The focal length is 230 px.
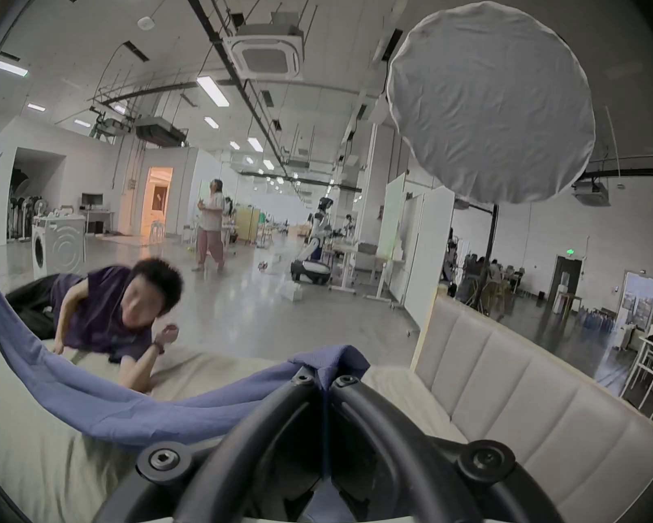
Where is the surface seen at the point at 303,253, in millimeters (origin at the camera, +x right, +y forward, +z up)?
(-414, 4075, 145)

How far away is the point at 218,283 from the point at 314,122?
5724mm

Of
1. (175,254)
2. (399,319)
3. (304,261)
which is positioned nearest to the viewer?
(399,319)

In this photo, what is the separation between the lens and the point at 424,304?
256.2 centimetres

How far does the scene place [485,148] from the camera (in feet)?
2.198

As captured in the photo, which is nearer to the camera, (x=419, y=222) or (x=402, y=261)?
(x=419, y=222)

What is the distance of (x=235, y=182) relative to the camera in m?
6.661

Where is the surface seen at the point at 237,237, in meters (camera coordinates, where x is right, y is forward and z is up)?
(-2.730, 6.714, 0.743)

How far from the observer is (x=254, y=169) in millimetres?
6903

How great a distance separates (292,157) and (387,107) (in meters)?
4.587

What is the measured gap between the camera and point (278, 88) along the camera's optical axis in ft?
17.091

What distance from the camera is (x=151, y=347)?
57.7cm

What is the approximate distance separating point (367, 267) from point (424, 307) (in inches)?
113.04

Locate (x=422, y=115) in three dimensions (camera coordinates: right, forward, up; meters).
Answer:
(0.379, 0.744, 0.577)

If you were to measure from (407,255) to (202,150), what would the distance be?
6.574m

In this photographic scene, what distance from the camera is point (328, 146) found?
7053 mm

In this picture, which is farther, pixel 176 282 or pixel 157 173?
pixel 157 173

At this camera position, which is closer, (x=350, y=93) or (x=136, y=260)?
(x=136, y=260)

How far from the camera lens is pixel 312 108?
5.875 m

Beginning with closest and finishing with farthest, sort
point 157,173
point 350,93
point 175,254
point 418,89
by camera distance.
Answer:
point 418,89
point 175,254
point 350,93
point 157,173

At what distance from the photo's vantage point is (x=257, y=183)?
6.679m

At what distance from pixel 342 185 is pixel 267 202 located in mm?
2319

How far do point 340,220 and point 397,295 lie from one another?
12.456 feet
